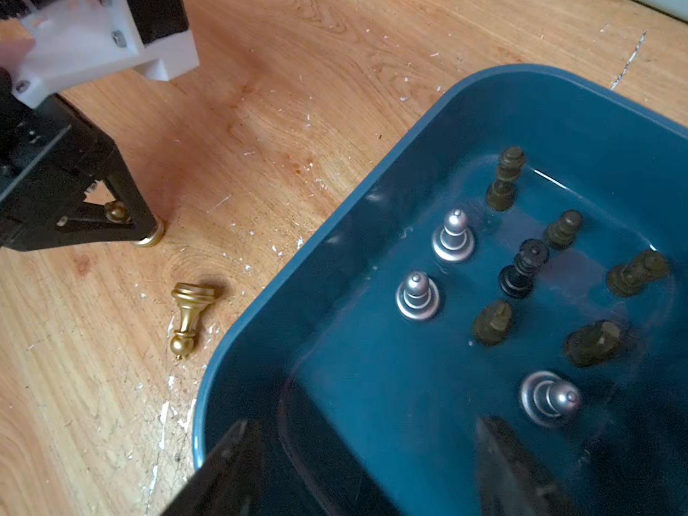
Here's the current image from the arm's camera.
From the viewpoint of this photo, pixel (370, 177) is 184mm away.
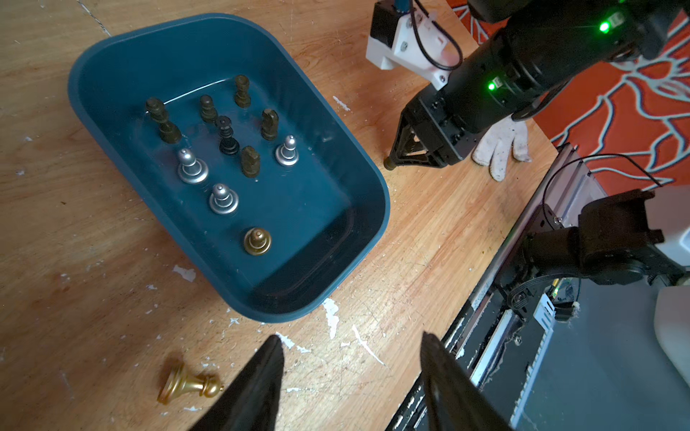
From the viewpoint of this photo, pixel (494, 102) is 195mm away.
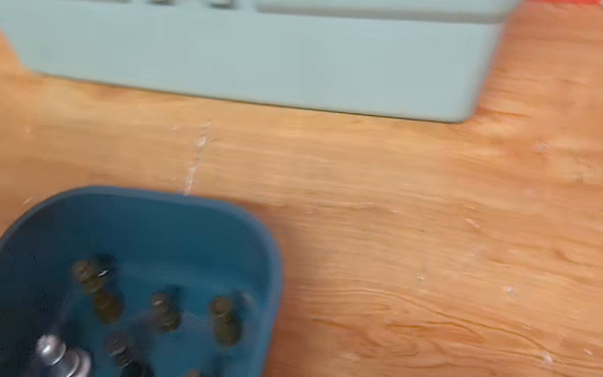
From the viewpoint of this photo, pixel (154, 299) is 297mm away.
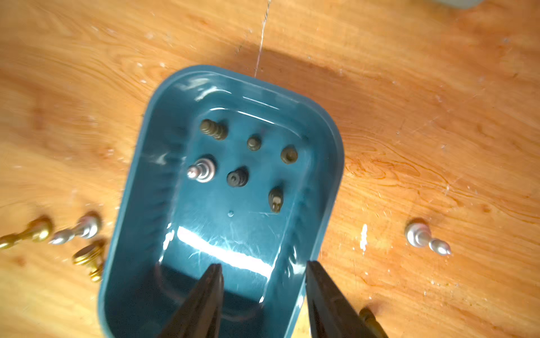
From the viewpoint of this photo, pixel (480, 271) is 213mm away.
